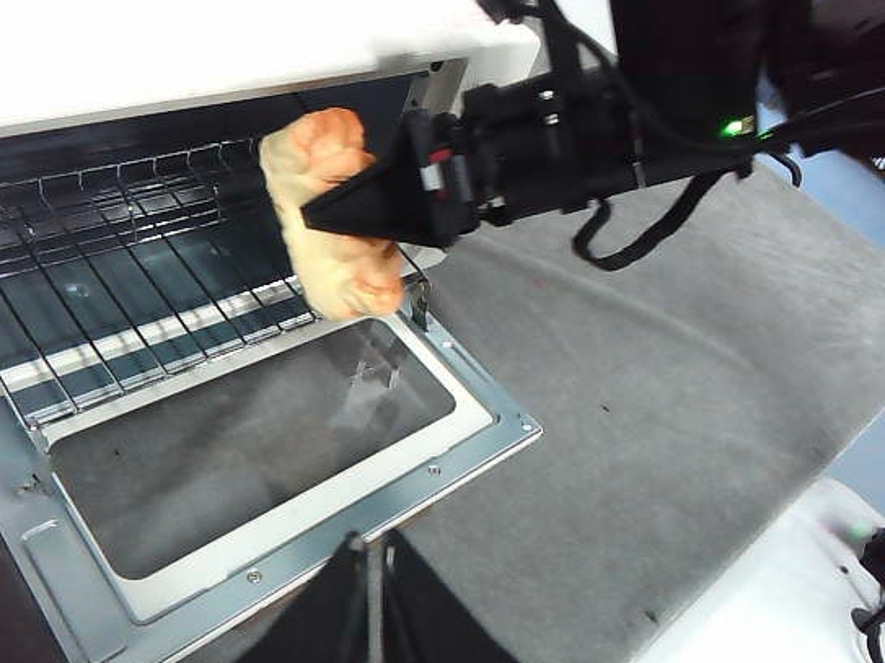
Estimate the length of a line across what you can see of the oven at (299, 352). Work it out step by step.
Physical size: about 24.4 cm
Edges: (129, 76), (402, 518)
Apparent size = sqrt((402 - 129)^2 + (518 - 76)^2) = 520 px
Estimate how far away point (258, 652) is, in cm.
8.3
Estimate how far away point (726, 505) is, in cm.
52.4
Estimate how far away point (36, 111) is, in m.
0.27
